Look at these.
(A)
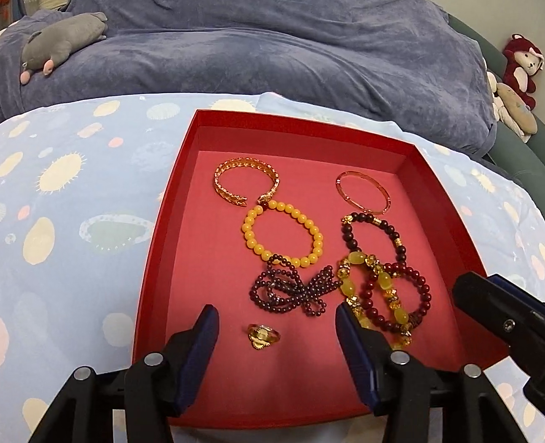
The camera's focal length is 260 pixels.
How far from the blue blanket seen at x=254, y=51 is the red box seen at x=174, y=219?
0.733 metres.

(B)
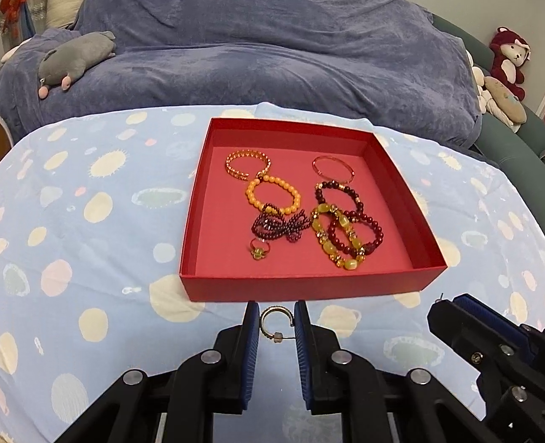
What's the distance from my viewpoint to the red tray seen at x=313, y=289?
0.205 metres.

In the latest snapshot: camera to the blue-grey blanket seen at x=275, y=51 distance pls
0.915 metres.

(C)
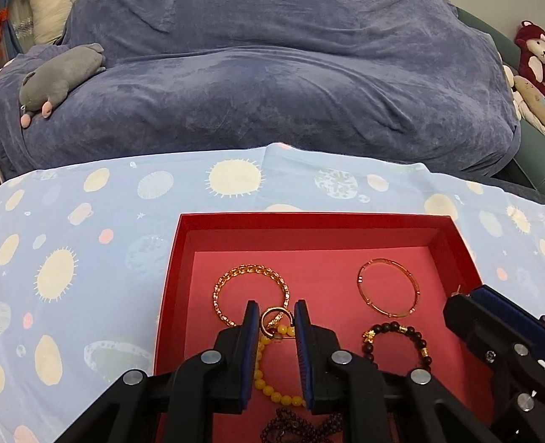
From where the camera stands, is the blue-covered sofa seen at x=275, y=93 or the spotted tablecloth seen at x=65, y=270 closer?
The spotted tablecloth.

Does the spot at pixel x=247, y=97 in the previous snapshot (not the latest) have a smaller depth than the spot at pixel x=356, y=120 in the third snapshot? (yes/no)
No.

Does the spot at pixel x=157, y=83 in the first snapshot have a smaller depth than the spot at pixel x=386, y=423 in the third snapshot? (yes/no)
No.

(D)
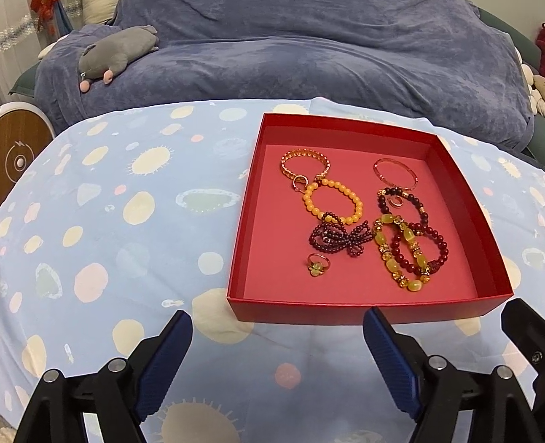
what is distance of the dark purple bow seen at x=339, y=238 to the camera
0.238 metres.

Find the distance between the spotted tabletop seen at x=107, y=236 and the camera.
0.250 metres.

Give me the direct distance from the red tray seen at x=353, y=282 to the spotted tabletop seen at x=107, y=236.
0.262 metres.

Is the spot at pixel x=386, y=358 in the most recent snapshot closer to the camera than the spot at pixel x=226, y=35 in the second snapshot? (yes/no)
Yes.

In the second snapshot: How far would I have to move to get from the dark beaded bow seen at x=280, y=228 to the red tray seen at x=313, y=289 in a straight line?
0.085 metres.

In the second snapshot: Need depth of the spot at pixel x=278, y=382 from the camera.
0.176 metres.

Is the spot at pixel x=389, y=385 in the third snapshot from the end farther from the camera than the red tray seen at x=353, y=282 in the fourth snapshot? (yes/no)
No.

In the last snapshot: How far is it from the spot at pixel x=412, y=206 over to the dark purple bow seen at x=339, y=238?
0.111 metres.

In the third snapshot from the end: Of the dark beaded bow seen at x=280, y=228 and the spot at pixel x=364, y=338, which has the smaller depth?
The spot at pixel x=364, y=338.

